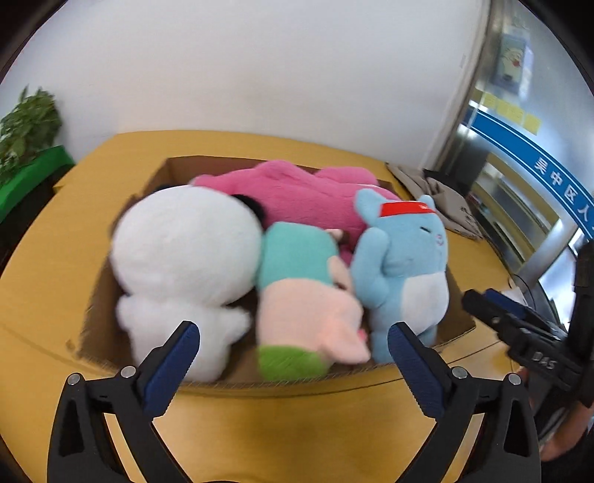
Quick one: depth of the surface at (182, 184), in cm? Roughly 36.2 cm from the viewpoint.
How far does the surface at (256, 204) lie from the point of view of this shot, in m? It's about 0.256 m away.
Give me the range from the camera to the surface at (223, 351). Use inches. Around 7.4 in.
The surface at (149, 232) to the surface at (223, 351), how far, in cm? Estimated: 12.2 cm.
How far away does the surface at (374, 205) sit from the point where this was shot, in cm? Somewhere near 24.5 cm.
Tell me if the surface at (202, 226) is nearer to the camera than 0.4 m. yes
